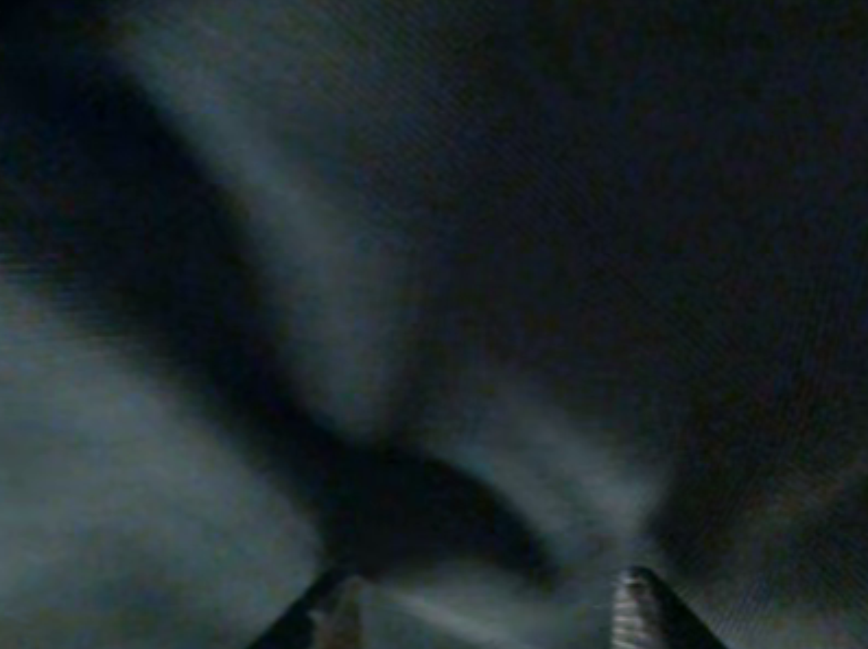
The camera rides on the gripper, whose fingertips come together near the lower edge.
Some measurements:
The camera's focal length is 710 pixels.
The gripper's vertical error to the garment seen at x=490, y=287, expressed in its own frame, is 3.4 cm up.
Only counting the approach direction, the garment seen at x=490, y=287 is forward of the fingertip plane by 4.0 cm.
